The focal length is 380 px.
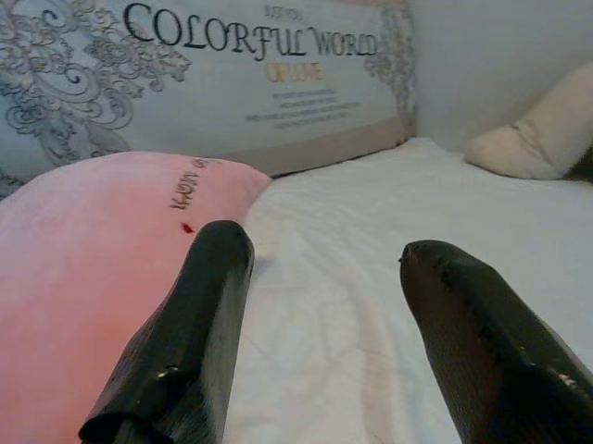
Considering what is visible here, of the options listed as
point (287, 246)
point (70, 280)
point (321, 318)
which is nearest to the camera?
point (70, 280)

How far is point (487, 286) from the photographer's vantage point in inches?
2.85

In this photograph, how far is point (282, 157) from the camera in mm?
781

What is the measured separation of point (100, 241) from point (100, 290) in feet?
0.151

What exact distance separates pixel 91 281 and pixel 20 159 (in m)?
0.336

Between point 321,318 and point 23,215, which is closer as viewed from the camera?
point 23,215

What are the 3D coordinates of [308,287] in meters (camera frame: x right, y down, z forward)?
(0.013, 0.076, 0.428)

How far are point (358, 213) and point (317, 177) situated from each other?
0.204 metres

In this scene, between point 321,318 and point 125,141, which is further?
point 125,141

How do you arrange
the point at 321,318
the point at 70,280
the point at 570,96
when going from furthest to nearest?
the point at 570,96 → the point at 321,318 → the point at 70,280

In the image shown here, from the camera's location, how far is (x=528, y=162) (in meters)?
0.847

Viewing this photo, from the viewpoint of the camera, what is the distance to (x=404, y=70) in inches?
43.41

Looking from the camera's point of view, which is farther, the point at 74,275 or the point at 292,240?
the point at 292,240

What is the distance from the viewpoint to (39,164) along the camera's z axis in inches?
19.34

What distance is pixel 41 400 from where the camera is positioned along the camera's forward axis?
18.8 cm

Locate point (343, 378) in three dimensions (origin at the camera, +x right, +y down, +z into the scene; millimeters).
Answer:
(38, 130, 307)

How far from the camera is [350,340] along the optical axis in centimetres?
34.8

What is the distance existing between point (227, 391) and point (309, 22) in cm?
89.0

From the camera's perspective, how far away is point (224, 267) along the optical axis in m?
0.078

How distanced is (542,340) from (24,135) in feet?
1.922

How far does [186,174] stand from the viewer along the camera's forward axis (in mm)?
368

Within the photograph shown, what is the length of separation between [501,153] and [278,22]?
1.907ft

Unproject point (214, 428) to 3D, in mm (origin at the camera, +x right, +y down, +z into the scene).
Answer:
(-14, 36, 65)
